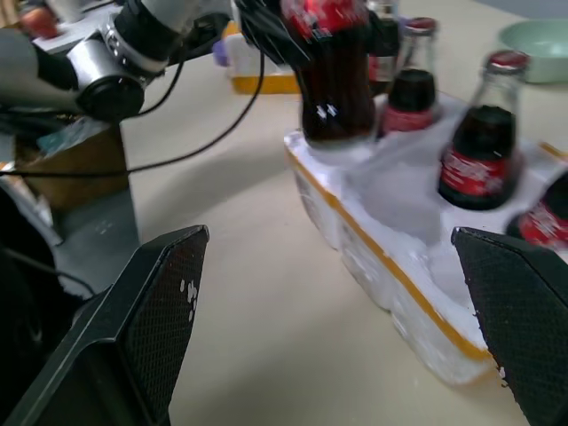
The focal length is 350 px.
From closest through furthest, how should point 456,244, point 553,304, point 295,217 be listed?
point 553,304, point 456,244, point 295,217

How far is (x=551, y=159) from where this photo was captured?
27.5 cm

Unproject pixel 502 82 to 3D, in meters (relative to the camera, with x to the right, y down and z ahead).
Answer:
(0.151, -0.089, 0.234)

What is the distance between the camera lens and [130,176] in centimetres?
51.0

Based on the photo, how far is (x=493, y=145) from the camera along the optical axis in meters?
0.26

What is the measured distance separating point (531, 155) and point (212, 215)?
1.077 ft

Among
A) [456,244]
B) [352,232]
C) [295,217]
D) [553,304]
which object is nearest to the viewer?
[553,304]

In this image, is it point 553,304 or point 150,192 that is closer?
point 553,304

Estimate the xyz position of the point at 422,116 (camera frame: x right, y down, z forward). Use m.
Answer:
(0.134, -0.091, 0.327)

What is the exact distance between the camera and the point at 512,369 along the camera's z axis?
74 millimetres

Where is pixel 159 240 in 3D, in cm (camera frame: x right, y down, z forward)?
(-2.7, 0.6, 8.0)

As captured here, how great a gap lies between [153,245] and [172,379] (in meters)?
0.03

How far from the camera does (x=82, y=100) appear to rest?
356 millimetres

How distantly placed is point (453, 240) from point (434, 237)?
0.18 metres

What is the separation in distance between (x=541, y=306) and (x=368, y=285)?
9.61 inches

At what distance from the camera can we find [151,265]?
0.227 feet

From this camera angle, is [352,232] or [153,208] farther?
[153,208]

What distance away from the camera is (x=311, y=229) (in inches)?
15.42

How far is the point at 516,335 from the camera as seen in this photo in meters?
0.07

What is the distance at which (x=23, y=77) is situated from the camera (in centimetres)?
32.3

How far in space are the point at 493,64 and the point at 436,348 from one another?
194 mm

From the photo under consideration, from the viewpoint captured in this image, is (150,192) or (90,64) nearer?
(90,64)

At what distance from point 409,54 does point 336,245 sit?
18.2 centimetres
